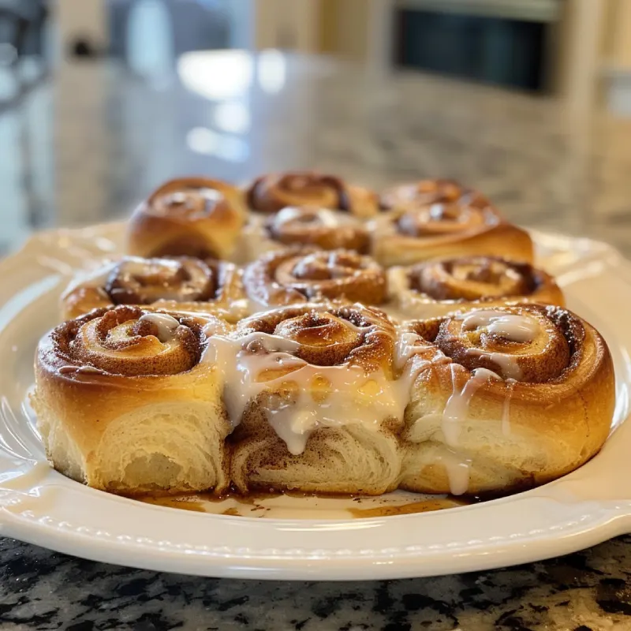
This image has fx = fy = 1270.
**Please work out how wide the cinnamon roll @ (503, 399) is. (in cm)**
Looks like 8.3 centimetres.

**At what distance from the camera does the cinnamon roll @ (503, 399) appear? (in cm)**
The camera is 46.9 centimetres from the cinnamon roll @ (503, 399).

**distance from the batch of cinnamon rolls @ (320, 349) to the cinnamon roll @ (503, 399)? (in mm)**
~72 millimetres

